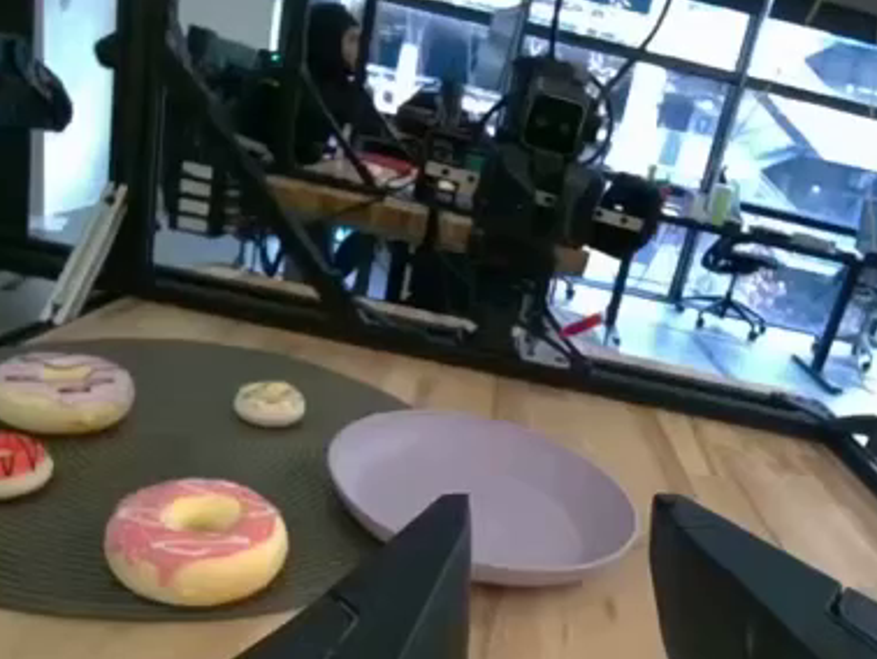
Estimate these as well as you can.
In this view, are the fingertips located to the left of the pink-iced donut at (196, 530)? No
Does forward motion of 34 cm put the gripper's fingertips on the far side of the point level with the pink-iced donut? Yes
